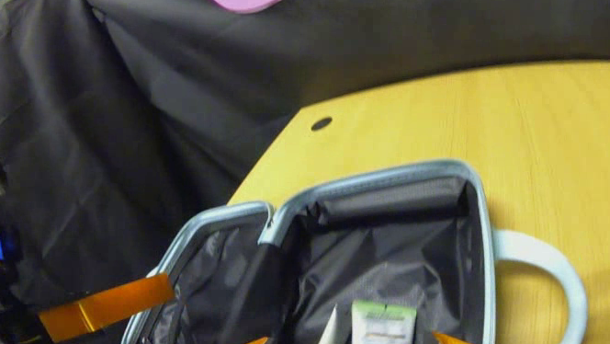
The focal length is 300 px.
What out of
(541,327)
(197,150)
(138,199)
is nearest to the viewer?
(541,327)

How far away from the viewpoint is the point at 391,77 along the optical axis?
62.4 centimetres

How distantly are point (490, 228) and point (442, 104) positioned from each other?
15.17 inches

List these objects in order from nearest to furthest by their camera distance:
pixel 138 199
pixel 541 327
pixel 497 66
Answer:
pixel 541 327 < pixel 497 66 < pixel 138 199

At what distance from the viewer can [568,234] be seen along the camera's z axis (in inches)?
8.04

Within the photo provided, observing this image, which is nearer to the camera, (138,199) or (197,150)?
(138,199)

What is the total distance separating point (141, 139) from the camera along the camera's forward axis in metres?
0.757

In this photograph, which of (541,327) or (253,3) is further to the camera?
(253,3)

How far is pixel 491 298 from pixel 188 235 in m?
0.444

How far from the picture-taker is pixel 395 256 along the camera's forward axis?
0.954ft

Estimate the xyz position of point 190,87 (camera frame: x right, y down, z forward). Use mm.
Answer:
(-339, -289, 788)

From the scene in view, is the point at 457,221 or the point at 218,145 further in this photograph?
the point at 218,145

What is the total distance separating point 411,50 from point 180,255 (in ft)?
2.074

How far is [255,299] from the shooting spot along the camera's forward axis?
10.92 inches

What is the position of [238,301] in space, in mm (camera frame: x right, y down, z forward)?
(-73, 147, 269)

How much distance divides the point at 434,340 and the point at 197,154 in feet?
2.969

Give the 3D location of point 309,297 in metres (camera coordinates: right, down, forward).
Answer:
(0.002, 0.165, 0.312)

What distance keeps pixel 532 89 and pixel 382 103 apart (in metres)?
0.320

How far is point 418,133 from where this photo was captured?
468 millimetres

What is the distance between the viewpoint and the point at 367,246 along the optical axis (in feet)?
1.060

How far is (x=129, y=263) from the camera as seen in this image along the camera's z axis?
0.768 meters

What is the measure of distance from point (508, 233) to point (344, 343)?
0.198 metres

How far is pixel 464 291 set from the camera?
210mm
